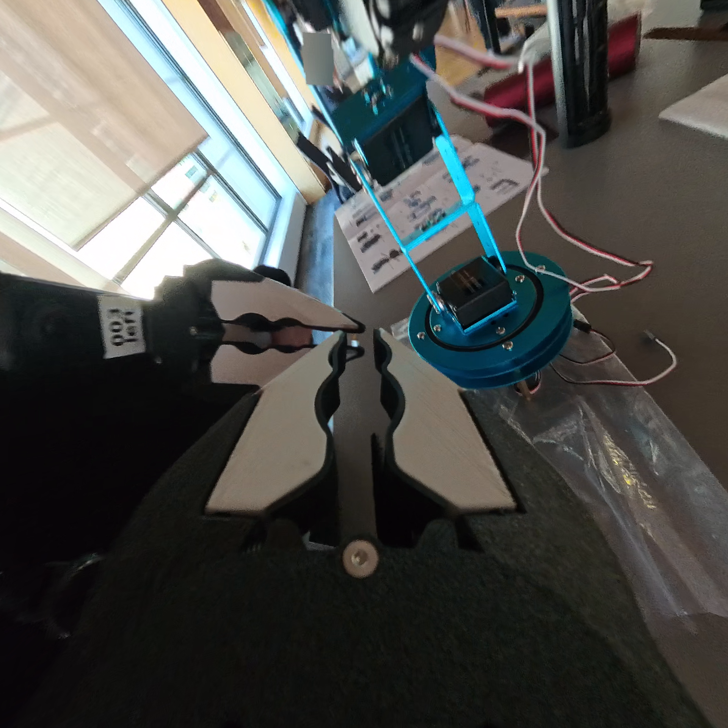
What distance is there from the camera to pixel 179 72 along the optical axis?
11.481 ft

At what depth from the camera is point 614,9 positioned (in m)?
0.46

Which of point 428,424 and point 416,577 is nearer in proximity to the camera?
point 416,577

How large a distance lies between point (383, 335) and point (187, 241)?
306.0cm

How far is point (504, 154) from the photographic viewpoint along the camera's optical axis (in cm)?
49.0

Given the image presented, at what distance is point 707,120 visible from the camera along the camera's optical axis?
0.31 meters

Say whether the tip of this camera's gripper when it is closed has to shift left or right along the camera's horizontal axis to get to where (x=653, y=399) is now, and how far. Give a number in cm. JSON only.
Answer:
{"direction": "right", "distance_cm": 19.9}

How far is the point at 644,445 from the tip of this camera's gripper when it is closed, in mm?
200

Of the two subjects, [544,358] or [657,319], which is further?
[657,319]

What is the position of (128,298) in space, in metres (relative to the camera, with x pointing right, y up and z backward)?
(-0.151, 0.042, -0.196)

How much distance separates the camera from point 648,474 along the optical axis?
0.622 feet

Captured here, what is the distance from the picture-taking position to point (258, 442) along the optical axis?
78 millimetres

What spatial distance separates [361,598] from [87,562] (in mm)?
212

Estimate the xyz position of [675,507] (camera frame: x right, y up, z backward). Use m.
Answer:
(0.179, -0.083, -0.175)

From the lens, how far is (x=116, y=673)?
40mm

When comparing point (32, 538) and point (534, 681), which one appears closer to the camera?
point (534, 681)

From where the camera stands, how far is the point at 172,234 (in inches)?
96.64

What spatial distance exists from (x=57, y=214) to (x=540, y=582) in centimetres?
222.5

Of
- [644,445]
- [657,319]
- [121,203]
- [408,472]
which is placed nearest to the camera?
[408,472]

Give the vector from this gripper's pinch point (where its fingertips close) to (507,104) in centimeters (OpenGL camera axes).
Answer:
(24.2, 42.0, -35.9)

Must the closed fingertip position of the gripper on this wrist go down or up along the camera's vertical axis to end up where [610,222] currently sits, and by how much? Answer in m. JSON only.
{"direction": "up", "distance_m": 0.130}

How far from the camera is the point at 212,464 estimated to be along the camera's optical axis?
0.07 m

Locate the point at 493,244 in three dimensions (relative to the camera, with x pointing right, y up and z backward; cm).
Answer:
(9.2, 8.4, -21.6)

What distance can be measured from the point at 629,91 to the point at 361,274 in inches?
17.06

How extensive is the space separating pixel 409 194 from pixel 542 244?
12.85 inches

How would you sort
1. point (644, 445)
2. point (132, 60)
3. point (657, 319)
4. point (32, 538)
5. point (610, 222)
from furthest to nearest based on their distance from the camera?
point (132, 60) > point (610, 222) > point (657, 319) > point (644, 445) > point (32, 538)

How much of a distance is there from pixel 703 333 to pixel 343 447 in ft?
1.01
